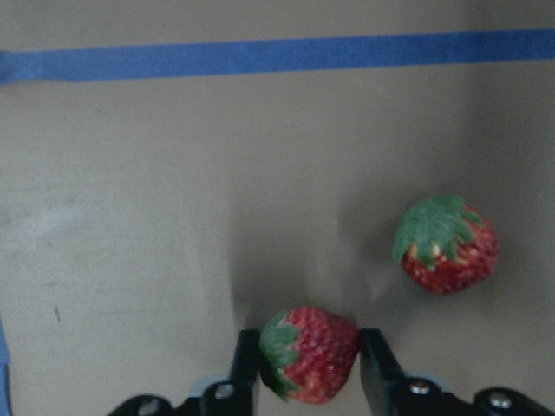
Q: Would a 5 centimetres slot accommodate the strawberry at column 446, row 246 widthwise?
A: yes
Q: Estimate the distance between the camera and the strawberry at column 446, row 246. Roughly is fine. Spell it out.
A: twelve centimetres
